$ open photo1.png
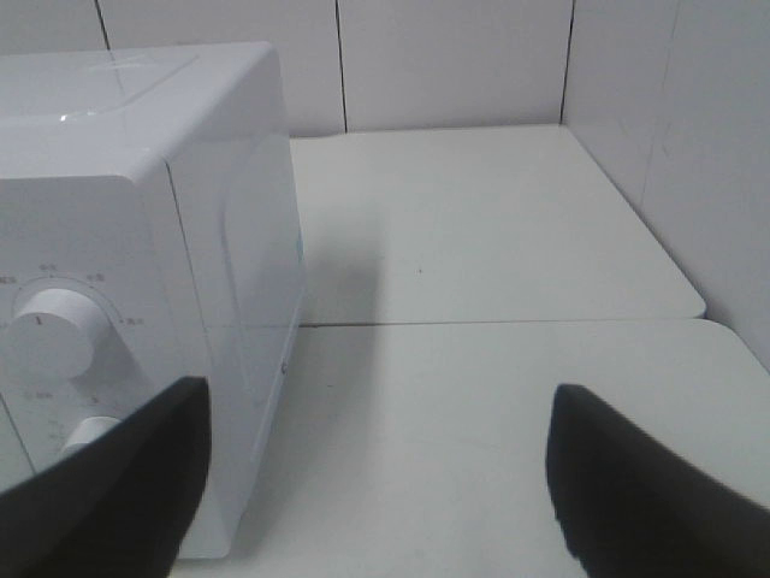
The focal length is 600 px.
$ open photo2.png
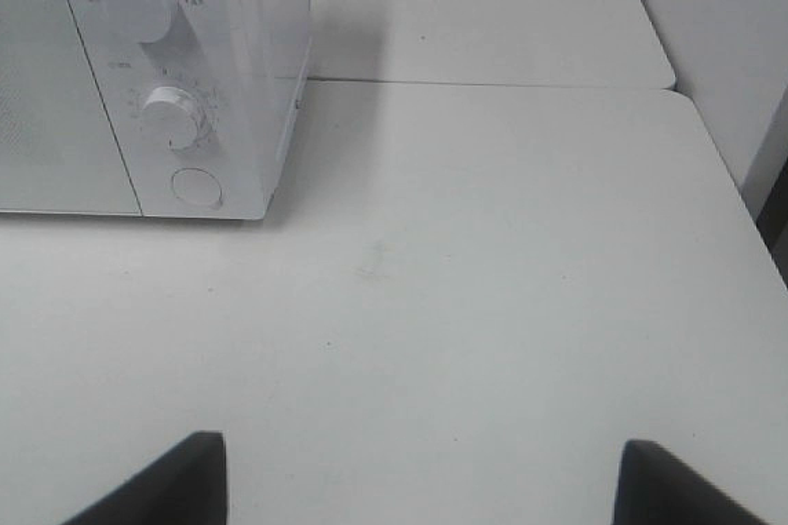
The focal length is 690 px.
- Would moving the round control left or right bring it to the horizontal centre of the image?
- Right.
